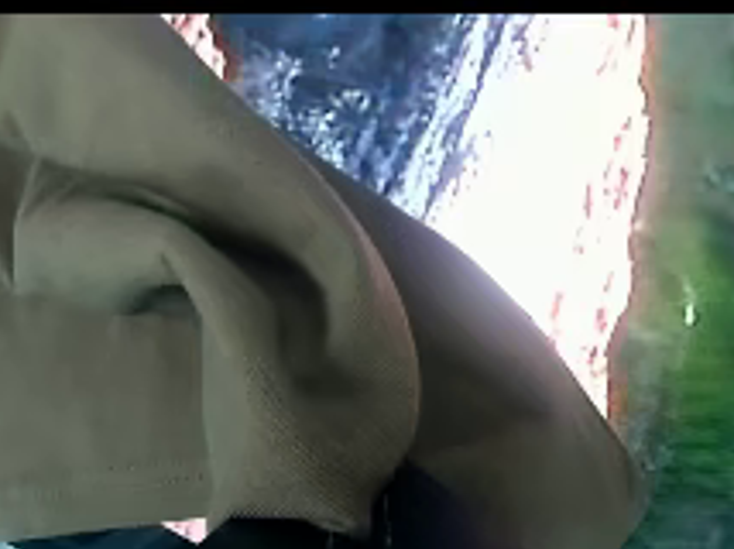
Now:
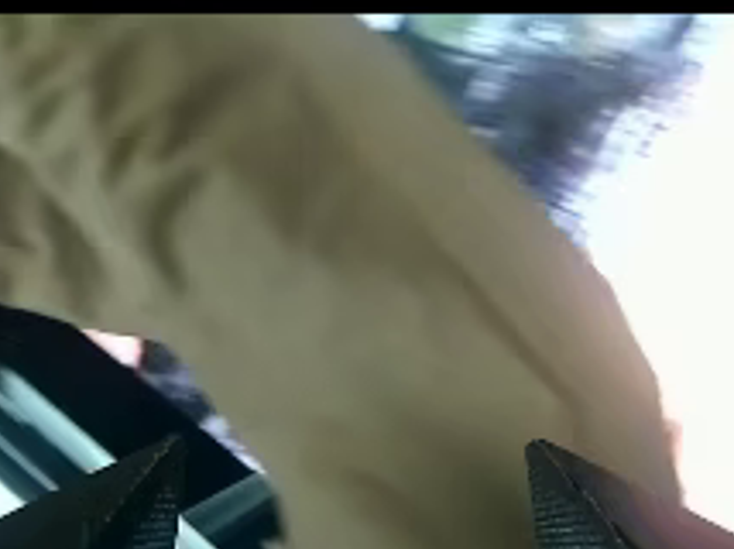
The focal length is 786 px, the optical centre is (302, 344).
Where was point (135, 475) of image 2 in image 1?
on the gripper
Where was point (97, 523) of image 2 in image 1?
on the gripper
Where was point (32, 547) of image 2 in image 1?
on the gripper
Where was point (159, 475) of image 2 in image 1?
on the gripper
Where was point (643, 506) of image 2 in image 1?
on the gripper
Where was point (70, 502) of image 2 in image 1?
on the gripper
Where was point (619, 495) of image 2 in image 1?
on the gripper
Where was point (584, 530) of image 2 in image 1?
on the gripper
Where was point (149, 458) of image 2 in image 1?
on the gripper
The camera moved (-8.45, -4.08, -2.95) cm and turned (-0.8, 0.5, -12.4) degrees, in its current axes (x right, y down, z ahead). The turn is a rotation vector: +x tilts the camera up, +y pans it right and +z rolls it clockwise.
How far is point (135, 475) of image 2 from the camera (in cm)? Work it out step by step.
In image 1: it moves with the camera, so can't triangulate
Depth ≈ 14.4 cm
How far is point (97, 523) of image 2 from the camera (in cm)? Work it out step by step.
In image 1: it moves with the camera, so can't triangulate
Depth ≈ 12.6 cm
